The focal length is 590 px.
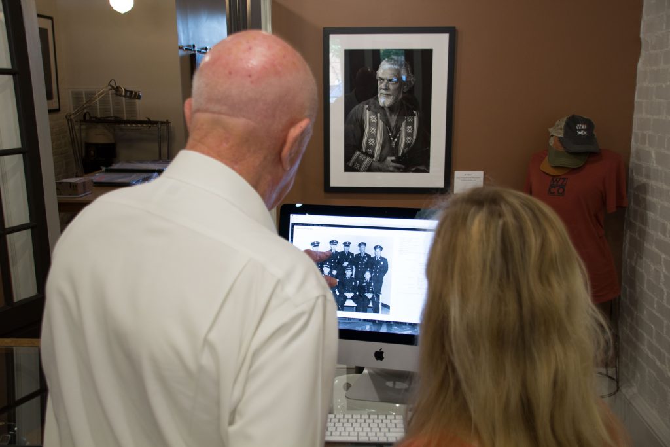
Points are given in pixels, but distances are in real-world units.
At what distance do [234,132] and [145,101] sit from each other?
19.9ft

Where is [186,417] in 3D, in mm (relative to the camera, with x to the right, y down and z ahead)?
(-215, 281, 858)

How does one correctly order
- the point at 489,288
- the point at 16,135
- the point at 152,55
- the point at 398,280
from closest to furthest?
1. the point at 489,288
2. the point at 398,280
3. the point at 16,135
4. the point at 152,55

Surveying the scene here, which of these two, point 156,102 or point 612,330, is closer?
point 612,330

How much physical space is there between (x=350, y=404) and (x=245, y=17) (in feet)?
6.56

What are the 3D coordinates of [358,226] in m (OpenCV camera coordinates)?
(0.06, 0.01, 1.57)

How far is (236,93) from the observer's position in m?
0.94

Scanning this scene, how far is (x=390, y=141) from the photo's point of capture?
10.1 feet

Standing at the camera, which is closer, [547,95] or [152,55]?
[547,95]

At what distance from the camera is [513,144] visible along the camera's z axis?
10.0 ft

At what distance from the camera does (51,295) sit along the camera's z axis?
3.03 feet

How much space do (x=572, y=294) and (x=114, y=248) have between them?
0.67 meters

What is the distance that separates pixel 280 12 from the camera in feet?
9.84

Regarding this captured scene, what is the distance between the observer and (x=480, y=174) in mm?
3102

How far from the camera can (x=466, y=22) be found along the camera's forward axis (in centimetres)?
295

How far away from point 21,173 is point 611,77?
2.84m

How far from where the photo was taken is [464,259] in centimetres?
82

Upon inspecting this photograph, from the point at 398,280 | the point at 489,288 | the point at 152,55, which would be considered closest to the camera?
the point at 489,288

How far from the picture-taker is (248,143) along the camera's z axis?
952 millimetres

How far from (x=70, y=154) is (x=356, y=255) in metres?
6.06

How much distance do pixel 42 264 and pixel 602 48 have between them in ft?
9.43

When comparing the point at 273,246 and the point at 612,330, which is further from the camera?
the point at 612,330

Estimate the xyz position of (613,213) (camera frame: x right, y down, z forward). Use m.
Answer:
(1.45, -0.05, 3.08)
